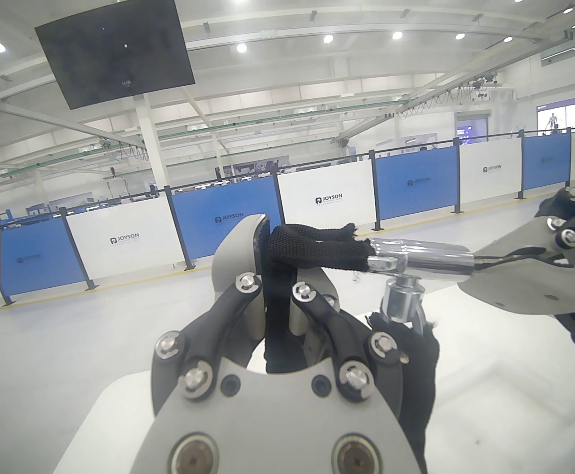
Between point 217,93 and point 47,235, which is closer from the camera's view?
point 47,235

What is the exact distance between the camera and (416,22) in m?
3.417

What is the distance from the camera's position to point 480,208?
316.6 cm

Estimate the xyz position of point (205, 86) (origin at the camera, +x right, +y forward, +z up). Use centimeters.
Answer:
(-151.6, 427.8, 307.5)

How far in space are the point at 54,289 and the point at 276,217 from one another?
3342mm

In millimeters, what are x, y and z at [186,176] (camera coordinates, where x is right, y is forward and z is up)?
(-2485, 5701, 1630)

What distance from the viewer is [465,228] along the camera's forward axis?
8.379ft

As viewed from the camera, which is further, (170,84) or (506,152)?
(506,152)

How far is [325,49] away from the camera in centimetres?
409.1

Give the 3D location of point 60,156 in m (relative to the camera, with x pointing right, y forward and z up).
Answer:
(-5.119, 4.679, 1.889)

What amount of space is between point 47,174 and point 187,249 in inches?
187.67

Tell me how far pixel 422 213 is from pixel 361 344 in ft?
12.530

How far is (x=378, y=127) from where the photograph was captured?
5.673 m

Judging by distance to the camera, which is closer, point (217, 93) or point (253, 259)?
point (253, 259)

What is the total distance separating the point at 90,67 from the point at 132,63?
518 millimetres

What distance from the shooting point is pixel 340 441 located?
50mm

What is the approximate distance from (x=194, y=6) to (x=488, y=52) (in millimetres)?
5855

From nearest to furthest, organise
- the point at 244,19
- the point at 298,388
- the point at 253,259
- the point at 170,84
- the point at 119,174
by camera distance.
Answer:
the point at 298,388, the point at 253,259, the point at 170,84, the point at 244,19, the point at 119,174

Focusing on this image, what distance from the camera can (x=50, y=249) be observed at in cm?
269.3

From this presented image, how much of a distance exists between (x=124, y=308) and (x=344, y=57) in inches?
230.74

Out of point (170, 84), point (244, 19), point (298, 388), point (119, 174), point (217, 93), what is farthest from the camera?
point (119, 174)

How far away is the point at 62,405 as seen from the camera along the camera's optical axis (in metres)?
1.034

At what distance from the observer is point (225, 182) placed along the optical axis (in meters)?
2.916
